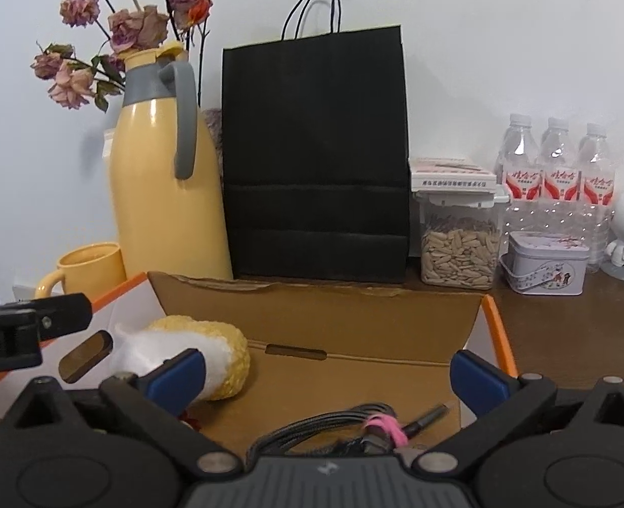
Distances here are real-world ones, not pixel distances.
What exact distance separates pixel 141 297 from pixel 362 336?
218mm

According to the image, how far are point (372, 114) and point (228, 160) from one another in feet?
0.683

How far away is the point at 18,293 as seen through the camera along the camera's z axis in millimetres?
969

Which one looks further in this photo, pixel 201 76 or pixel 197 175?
pixel 201 76

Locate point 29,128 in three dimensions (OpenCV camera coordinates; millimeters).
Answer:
(-753, -336, 747)

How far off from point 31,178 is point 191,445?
1073mm

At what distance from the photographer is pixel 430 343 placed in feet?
0.972

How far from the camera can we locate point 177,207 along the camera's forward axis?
1.282 feet

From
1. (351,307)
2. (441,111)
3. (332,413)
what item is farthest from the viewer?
(441,111)

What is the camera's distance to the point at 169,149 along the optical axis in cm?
37.2

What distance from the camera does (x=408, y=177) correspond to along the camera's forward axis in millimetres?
434

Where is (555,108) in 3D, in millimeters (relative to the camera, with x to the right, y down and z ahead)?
(360, -222, 445)

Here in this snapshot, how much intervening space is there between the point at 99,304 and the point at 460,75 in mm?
540

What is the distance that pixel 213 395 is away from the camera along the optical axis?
25.4cm

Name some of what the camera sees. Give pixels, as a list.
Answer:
- coiled cable (328,434)

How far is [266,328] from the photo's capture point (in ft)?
1.116

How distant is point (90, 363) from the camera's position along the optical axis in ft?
0.893
